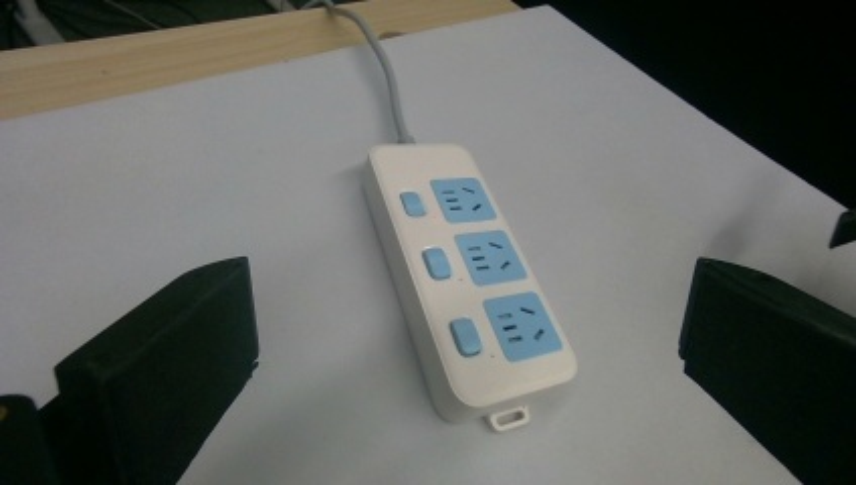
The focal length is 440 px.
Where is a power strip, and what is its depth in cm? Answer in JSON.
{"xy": [495, 352], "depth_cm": 20.7}
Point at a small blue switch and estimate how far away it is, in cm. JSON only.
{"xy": [465, 334], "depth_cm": 20.7}
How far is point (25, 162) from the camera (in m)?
0.23
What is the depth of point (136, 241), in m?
0.22
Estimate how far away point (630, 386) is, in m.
0.25
